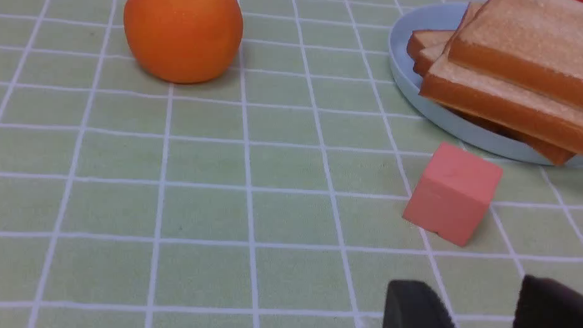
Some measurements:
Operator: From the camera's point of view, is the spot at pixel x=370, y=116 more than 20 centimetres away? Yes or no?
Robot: Yes
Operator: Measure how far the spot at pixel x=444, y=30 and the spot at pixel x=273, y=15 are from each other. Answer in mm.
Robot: 133 millimetres
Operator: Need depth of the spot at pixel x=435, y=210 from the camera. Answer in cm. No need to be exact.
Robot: 30 centimetres
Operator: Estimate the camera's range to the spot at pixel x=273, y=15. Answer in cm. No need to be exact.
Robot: 46 centimetres
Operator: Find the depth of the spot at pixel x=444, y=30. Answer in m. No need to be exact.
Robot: 0.44 metres
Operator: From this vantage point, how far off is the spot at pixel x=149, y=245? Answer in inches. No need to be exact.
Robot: 11 inches
